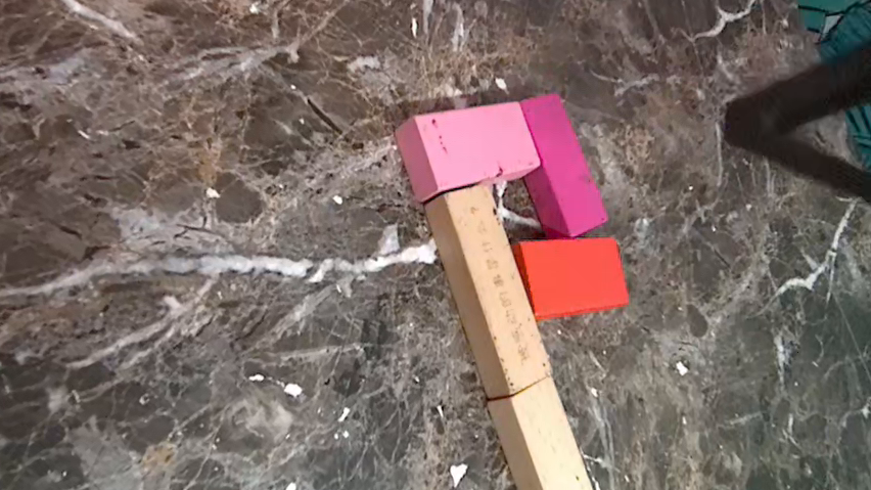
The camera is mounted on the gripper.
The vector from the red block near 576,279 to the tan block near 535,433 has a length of 7 centimetres.
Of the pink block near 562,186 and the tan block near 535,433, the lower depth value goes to the tan block.
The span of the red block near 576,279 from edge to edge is 3 centimetres.
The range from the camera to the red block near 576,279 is 29 centimetres.
